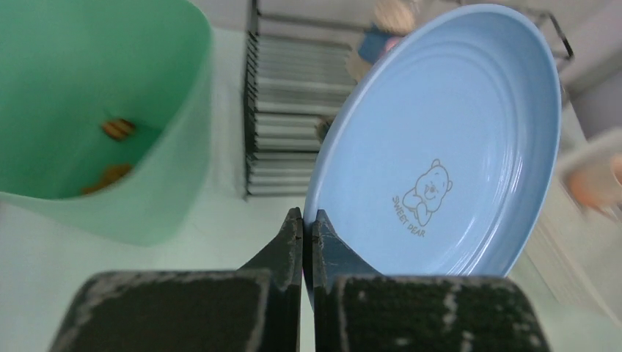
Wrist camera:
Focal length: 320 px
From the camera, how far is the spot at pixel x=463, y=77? I'd say 17.2 cm.
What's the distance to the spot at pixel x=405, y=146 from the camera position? Maybe 17.2 cm.
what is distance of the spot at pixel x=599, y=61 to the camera Depth: 73.3 cm.
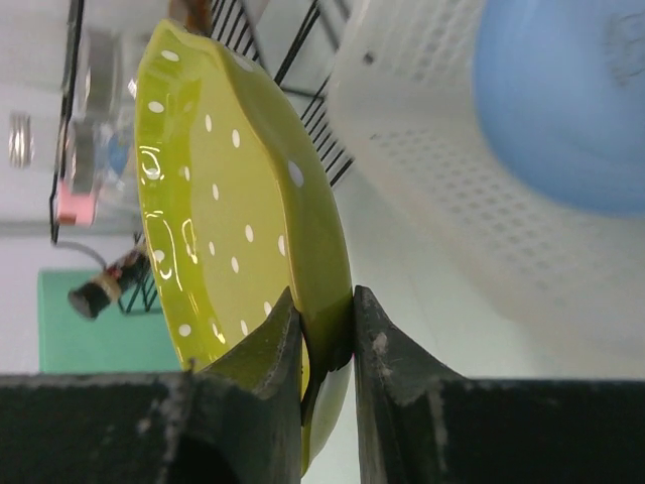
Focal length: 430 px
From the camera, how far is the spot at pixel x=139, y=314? I'd say 66.3 cm.
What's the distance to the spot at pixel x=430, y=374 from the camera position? Maybe 7.4 cm.
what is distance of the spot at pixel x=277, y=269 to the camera Depth: 18.6 cm.
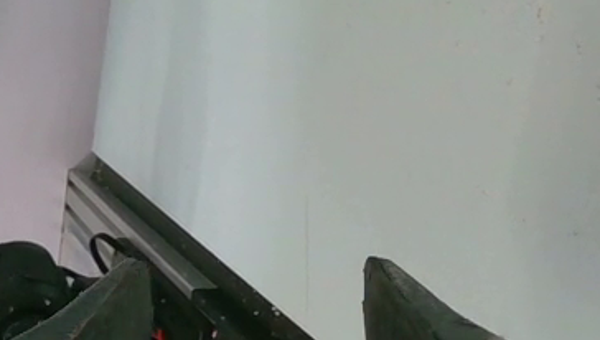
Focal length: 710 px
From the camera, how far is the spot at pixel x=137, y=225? I'd say 63.1 cm.
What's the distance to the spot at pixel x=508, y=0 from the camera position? Maybe 29.3 cm.
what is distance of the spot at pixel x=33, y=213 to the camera Depth: 81.9 cm.
